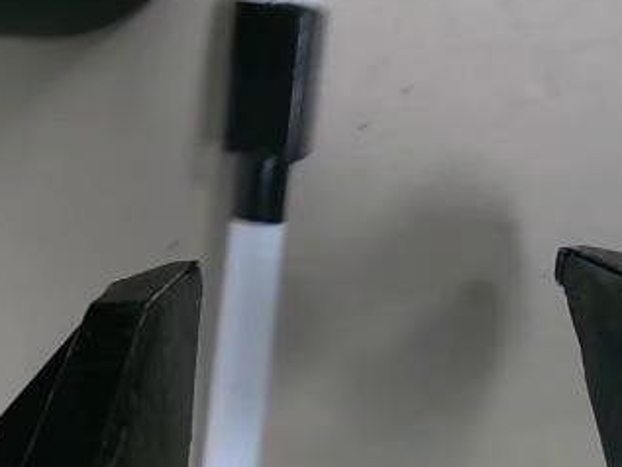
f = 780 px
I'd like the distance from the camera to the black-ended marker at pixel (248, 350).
From where the picture was taken, the black-ended marker at pixel (248, 350) is about 127 mm away.

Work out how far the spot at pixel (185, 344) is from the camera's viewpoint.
The distance from the camera to the spot at pixel (185, 344) is 108 mm.

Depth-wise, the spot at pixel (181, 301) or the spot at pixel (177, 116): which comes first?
Weighing the spot at pixel (181, 301) against the spot at pixel (177, 116) for camera distance, the nearer is the spot at pixel (181, 301).

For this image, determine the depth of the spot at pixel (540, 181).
The camera depth at the spot at pixel (540, 181) is 116 mm.

